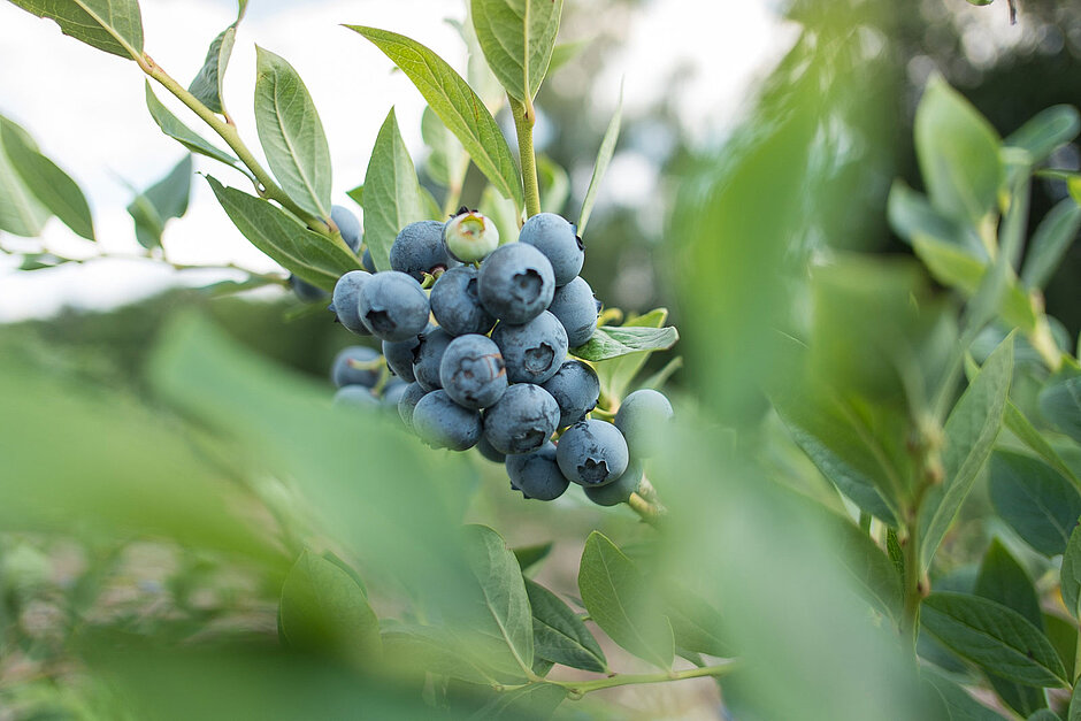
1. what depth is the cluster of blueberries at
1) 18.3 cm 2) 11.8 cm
1
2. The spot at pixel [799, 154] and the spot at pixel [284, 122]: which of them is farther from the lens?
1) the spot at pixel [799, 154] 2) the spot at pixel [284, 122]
2
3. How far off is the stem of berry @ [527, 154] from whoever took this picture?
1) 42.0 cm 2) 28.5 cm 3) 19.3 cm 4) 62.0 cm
3
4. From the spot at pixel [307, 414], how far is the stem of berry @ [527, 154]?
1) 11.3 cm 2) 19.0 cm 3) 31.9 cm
1
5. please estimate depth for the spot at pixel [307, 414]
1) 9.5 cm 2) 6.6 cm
1
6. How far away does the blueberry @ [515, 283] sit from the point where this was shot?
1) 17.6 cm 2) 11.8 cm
1
